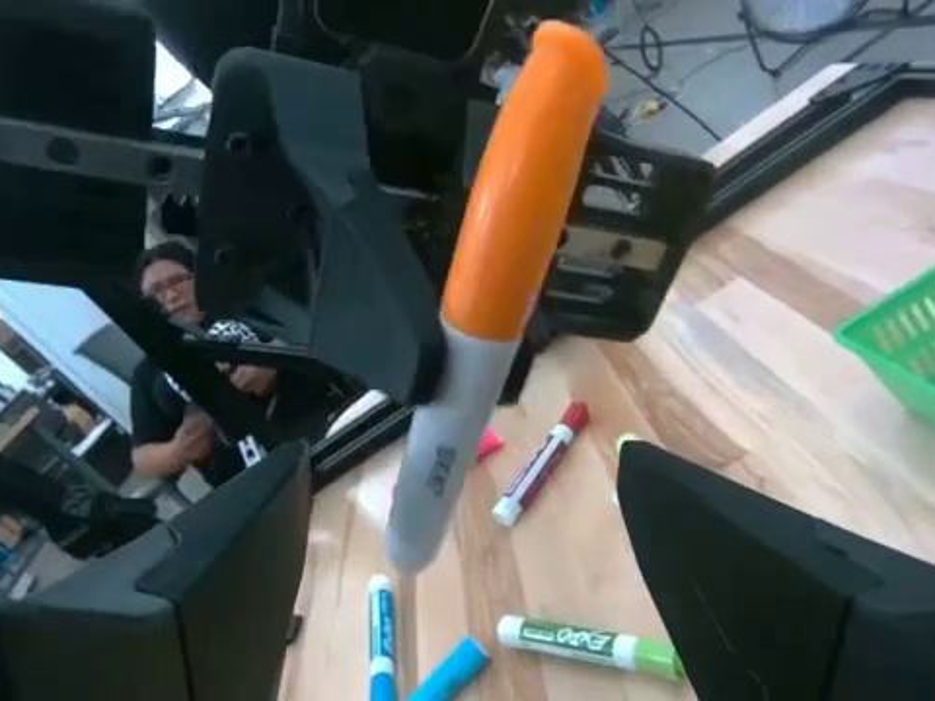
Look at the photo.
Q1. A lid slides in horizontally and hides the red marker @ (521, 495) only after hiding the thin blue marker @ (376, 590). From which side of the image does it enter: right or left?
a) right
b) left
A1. b

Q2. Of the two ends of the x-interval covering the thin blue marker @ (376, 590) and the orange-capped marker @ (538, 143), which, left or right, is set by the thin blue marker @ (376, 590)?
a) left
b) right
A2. a

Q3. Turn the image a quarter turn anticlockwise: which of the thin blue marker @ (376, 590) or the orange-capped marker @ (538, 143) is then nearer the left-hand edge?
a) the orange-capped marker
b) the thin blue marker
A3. a

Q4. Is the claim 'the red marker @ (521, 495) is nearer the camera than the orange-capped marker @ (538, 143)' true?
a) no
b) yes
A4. a

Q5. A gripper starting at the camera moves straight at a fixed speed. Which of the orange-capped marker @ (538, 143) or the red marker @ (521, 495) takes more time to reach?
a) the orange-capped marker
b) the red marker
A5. b

